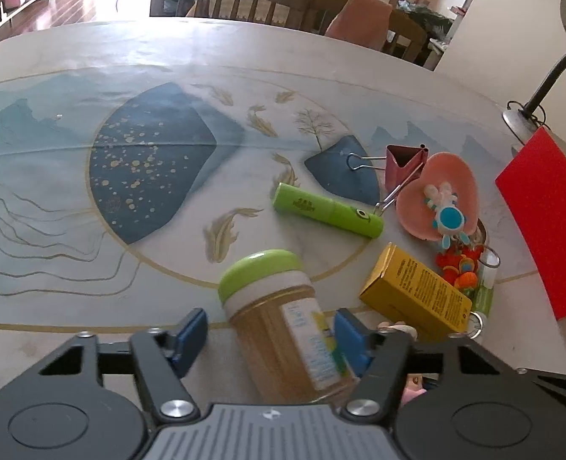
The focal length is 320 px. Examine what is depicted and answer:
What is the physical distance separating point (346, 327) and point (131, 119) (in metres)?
0.234

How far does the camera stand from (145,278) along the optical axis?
0.166 m

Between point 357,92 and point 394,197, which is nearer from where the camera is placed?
point 394,197

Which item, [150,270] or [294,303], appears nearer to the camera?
[294,303]

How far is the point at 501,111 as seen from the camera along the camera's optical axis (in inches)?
23.67

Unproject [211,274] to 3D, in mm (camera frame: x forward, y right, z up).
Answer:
(179, -41, -26)

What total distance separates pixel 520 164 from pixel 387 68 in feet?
0.898

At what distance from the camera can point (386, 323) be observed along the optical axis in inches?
7.41

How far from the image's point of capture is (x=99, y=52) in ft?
0.972

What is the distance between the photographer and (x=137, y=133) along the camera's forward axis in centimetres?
22.9

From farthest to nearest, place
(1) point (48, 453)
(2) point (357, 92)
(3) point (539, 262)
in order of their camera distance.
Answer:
(2) point (357, 92), (3) point (539, 262), (1) point (48, 453)

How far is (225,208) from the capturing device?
0.209 meters

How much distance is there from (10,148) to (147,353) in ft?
0.792

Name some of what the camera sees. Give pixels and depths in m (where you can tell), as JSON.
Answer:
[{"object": "red folder", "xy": [549, 220]}, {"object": "clear jar", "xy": [274, 330]}, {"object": "binder clip", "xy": [401, 161], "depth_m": 0.229}, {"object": "pink heart dish", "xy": [456, 177], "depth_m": 0.231}, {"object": "yellow box", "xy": [414, 292], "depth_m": 0.173}, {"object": "green tube", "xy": [327, 211], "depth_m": 0.215}]

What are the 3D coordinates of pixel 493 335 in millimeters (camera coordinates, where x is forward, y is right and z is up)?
(209, 175, -85)

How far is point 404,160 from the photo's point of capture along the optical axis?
0.751 feet

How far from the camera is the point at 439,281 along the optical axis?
0.600 feet

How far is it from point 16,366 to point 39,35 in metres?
0.481
